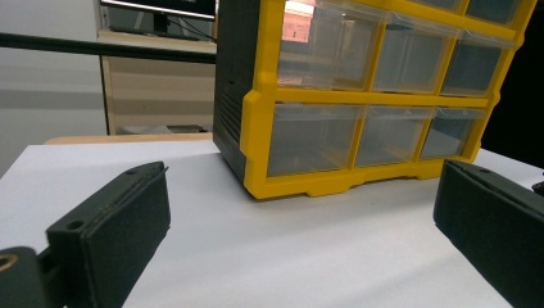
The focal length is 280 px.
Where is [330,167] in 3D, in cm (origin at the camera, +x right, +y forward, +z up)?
(7.0, 32.8, -1.7)

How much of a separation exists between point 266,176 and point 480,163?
450 mm

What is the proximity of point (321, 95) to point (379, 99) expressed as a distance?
0.08 meters

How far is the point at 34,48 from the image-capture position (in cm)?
82.2

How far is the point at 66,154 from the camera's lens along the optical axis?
34.6cm

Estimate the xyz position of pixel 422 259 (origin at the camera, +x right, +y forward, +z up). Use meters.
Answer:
(0.130, 0.236, -0.091)

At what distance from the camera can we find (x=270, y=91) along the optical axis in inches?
9.49

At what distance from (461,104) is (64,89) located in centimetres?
136.1

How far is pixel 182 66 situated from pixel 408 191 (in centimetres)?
120.0

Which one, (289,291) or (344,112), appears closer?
(289,291)

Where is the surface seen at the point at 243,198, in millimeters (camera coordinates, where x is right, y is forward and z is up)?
(-29, 297, -48)

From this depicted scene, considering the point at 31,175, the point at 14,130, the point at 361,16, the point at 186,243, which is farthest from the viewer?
the point at 14,130

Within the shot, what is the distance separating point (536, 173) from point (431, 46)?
36.3cm

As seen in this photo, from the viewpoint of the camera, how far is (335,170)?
0.33 m

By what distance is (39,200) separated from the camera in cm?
25.2

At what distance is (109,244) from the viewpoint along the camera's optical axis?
61mm

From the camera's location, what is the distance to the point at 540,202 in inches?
2.57

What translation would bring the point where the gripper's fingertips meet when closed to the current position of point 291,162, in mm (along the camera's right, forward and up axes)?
(12, 190, -3)

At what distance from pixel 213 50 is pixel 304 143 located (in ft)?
3.64

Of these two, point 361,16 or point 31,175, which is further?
point 31,175

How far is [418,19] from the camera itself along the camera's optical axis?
11.52 inches

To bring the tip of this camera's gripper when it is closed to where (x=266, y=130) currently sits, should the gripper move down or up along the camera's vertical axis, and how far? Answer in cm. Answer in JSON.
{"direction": "up", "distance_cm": 2.8}

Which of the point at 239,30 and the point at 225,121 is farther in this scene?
the point at 225,121

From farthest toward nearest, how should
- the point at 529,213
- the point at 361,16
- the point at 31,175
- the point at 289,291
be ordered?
1. the point at 31,175
2. the point at 361,16
3. the point at 289,291
4. the point at 529,213

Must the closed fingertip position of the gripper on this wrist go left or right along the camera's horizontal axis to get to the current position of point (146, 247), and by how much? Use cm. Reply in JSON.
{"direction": "left", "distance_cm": 4.6}

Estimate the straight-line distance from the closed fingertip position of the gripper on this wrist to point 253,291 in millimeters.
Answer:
114

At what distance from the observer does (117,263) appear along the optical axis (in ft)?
0.21
